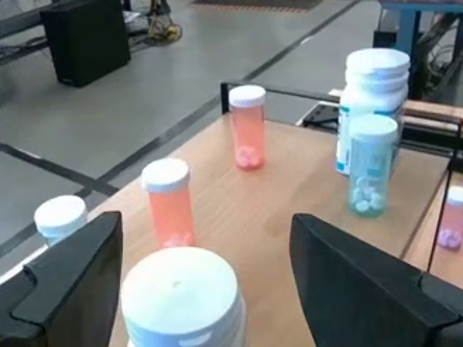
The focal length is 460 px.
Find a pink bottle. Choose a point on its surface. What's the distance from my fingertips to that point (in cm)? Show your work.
Where the fingertips would meet: pixel (216, 236), depth ≈ 11.0 cm
Pink bottle: pixel (165, 172), depth ≈ 25.0 cm
Ahead = object depth - fingertip depth = 25.0 - 11.0 = 14.0 cm
Right of the fingertips ≈ -1.4 cm
Down from the fingertips ≈ -1.0 cm
Total distance = √(ahead² + right² + down²) = √(14.0² + (-1.4)² + (-1.0)²) = 14.1 cm
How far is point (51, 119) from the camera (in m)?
2.88
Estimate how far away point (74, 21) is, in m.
3.07
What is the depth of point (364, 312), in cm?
7.3
